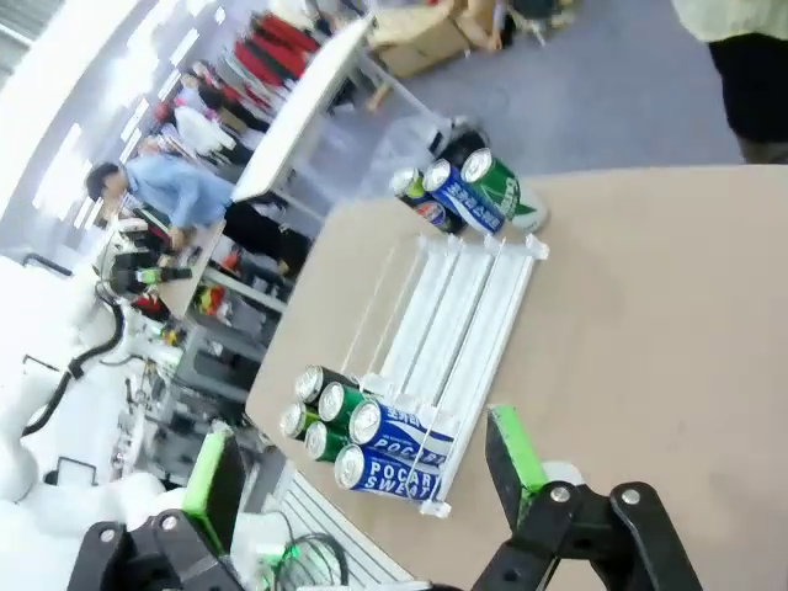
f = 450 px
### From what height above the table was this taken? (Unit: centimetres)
45.1

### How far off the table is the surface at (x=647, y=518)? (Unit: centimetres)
34.4

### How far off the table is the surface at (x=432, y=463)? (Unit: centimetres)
3.7

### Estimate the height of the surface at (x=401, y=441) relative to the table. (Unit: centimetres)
10.1

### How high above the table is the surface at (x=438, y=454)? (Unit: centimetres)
3.4

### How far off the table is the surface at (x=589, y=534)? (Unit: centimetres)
34.8

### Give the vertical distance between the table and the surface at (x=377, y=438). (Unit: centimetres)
13.6

